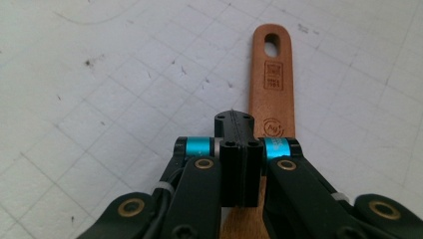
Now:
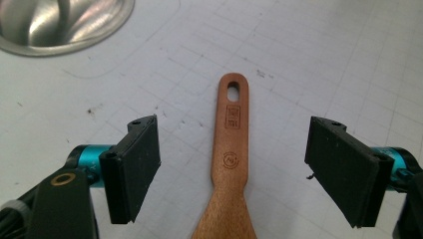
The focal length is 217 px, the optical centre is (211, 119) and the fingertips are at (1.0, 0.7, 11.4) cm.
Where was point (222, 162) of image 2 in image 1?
[262, 130]
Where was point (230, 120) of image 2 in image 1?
[271, 80]
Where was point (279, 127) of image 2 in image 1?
[330, 93]
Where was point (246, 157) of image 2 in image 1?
[293, 126]
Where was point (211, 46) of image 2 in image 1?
out of view
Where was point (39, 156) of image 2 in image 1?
[21, 115]
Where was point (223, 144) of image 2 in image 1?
[263, 108]
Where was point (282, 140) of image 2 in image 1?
[334, 109]
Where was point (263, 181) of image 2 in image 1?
[313, 158]
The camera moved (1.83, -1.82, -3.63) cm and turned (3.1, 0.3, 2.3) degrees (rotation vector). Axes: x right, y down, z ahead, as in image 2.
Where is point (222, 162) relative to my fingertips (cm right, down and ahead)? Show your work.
In image 1: (262, 130)
Lens distortion: small
Without the rotation = (262, 130) rotated by (-3.1, -0.3, -2.3) degrees = (262, 140)
Shift in x = 262 - 222 = 40 px
Pixels from centre = 262 - 211 = 51 px
Depth = (focal length * move right - pixels from centre * move ahead) / shift = (217 * 1.83 - 51 * (-3.63)) / 40 = (397.11 - (-185.13)) / 40 = 582.24 / 40 = 14.6 cm
Right of the camera = (x - centre x) * depth / focal length = (222 - 211) * 14.6 / 217 = 0.7 cm
Down from the camera = (y - centre y) * depth / focal length = (162 - 119) * 14.6 / 217 = 2.9 cm
From the fingertips = (right, down, depth) - fingertips = (0.7, 2.9, 14.6) - (1.0, 0.7, 11.4) = (-0.3, 2.2, 3.2) cm
Between the fingers? no
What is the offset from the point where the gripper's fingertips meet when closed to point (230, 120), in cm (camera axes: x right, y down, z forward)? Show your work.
In image 1: (271, 80)
Lens distortion: small
Without the rotation = (271, 80) rotated by (-3.1, -0.3, -2.3) degrees = (268, 90)
Shift in x = 268 - 230 = 38 px
Pixels from centre = 268 - 211 = 57 px
Depth = (focal length * move right - pixels from centre * move ahead) / shift = (217 * 1.83 - 57 * (-3.63)) / 38 = (397.11 - (-206.91)) / 38 = 604.02 / 38 = 15.9 cm
Right of the camera = (x - centre x) * depth / focal length = (230 - 211) * 15.9 / 217 = 1.4 cm
Down from the camera = (y - centre y) * depth / focal length = (120 - 119) * 15.9 / 217 = 0.1 cm
From the fingertips = (right, down, depth) - fingertips = (1.4, 0.1, 15.9) - (1.0, 0.7, 11.4) = (0.4, -0.6, 4.5) cm
Between the fingers? no
